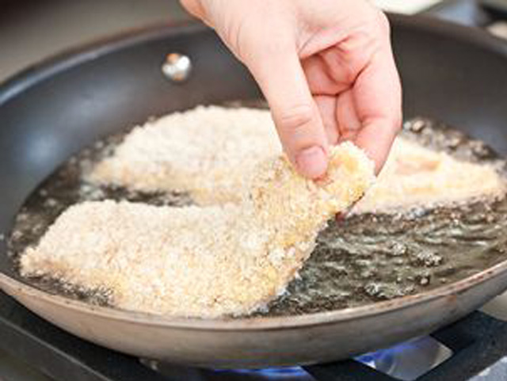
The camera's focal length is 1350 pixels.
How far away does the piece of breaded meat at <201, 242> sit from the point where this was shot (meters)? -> 0.568 meters
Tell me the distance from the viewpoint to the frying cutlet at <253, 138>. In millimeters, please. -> 662 millimeters
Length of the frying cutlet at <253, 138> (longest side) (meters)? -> 0.193 meters
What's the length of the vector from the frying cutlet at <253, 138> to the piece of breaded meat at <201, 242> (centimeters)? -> 10.8 centimeters
